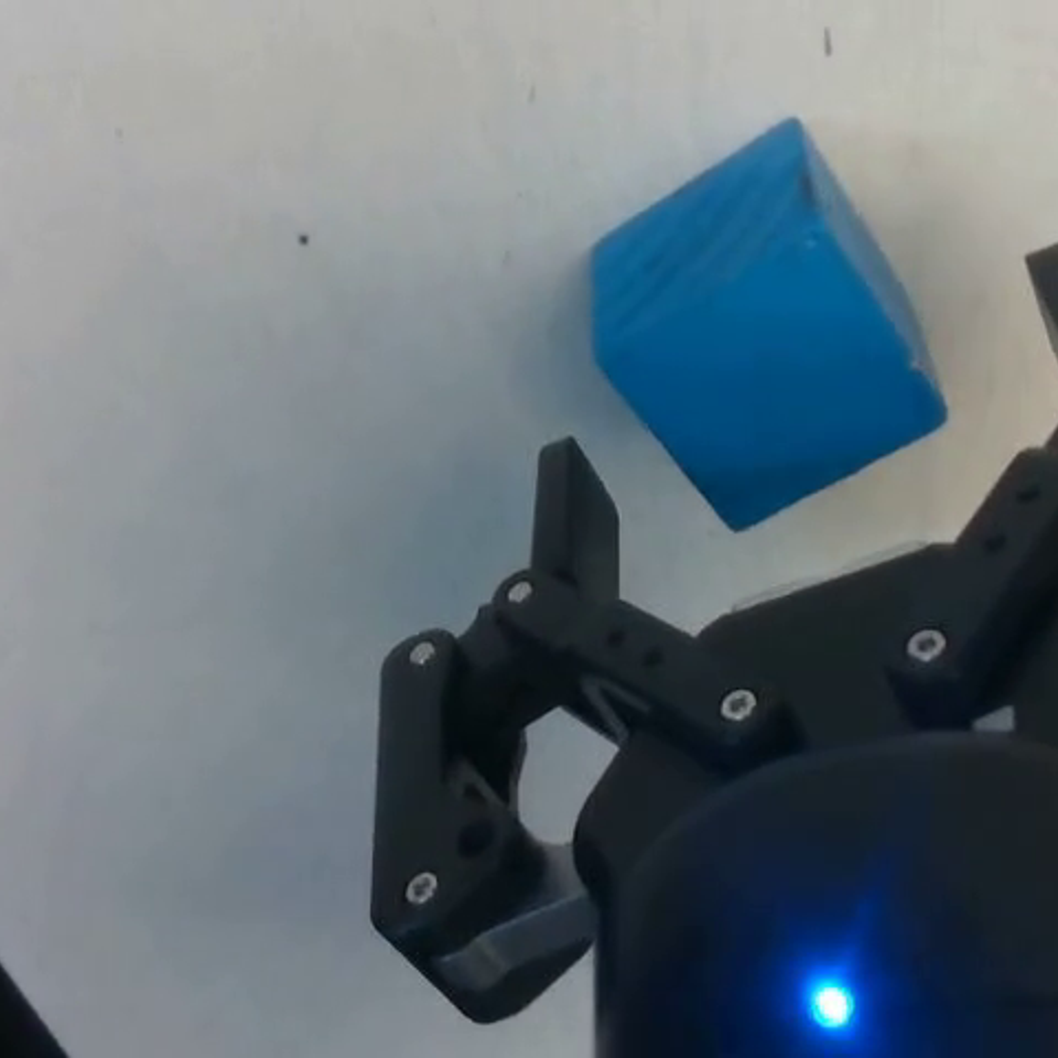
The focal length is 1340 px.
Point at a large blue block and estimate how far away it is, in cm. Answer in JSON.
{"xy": [757, 331], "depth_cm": 24.0}
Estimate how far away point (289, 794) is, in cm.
39.4
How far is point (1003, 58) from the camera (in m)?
0.260
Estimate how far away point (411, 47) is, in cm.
26.1
